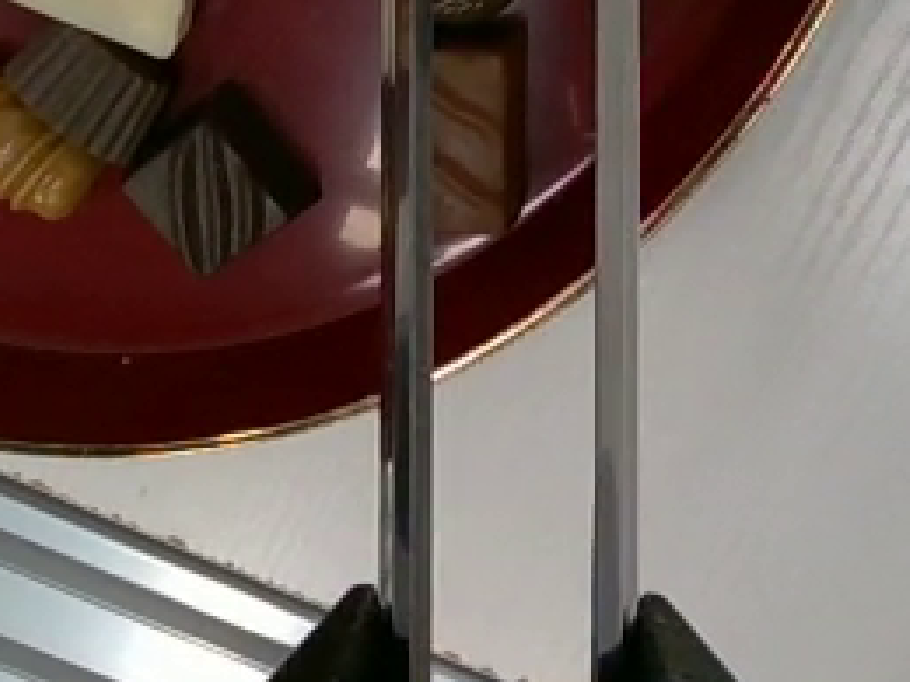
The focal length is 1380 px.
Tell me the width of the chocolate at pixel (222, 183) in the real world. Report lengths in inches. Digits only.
1.1
